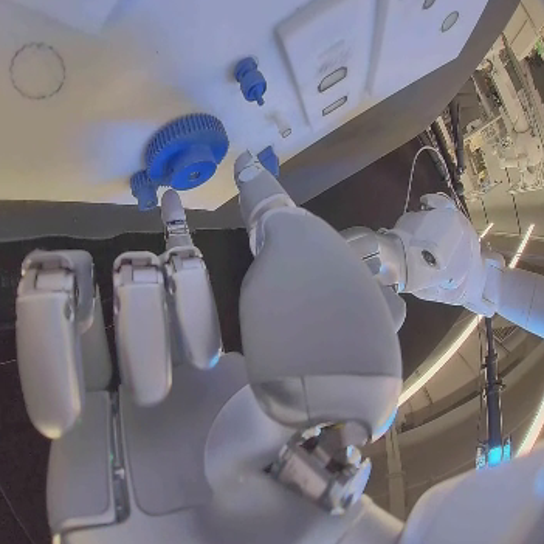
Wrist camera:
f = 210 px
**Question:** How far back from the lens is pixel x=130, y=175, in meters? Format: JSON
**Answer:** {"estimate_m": 0.120}

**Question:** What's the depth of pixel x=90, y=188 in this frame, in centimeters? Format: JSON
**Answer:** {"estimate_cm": 10.4}

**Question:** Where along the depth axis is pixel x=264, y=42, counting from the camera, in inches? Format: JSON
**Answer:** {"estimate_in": 3.1}

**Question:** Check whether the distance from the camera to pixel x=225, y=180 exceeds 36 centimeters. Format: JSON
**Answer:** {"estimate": false}

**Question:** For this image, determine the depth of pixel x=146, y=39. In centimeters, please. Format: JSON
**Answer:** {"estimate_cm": 4.8}

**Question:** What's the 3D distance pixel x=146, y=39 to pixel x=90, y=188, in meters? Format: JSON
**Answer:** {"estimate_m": 0.102}

